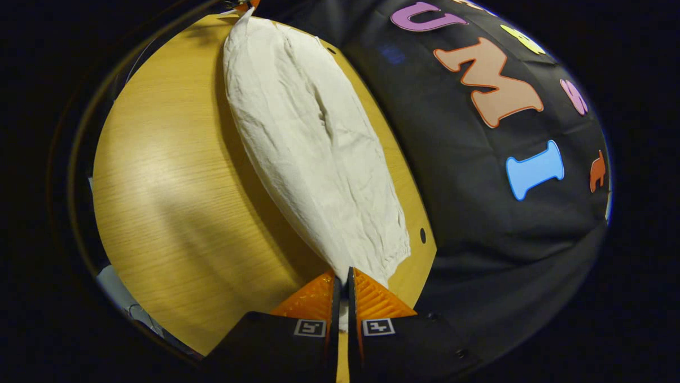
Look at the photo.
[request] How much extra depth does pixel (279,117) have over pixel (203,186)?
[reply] 3.4 inches
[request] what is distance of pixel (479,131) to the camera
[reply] 16.0 inches
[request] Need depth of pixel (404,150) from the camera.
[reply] 24.2 inches
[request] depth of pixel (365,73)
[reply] 24.2 inches
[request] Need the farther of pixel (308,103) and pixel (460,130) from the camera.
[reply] pixel (460,130)
